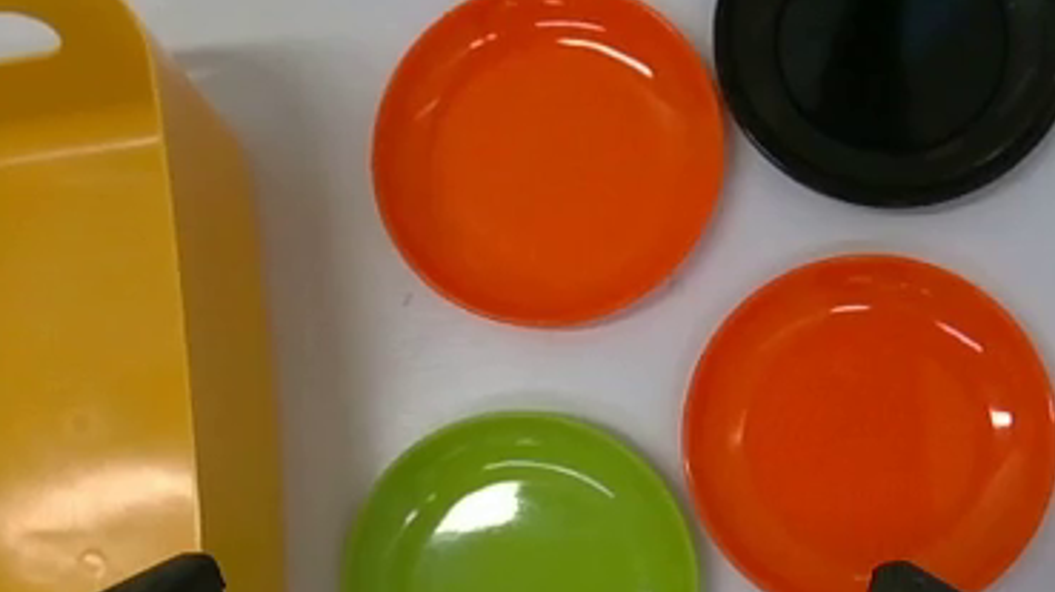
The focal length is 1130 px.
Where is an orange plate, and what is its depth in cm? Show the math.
Position in the image: (873, 418)
Endpoints: (691, 478), (1051, 388)
Size in the image = √((1051 - 691)² + (478 - 388)²) = 371 px
Actual size ≈ 15.2 cm
Depth = focal length · actual size / size in the image = 1130 · 15.2 / 371 = 46.3 cm
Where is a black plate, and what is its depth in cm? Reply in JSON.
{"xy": [896, 4], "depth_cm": 47.4}
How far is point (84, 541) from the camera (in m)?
0.50
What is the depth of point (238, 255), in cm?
46.0
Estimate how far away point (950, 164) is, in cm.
46.3
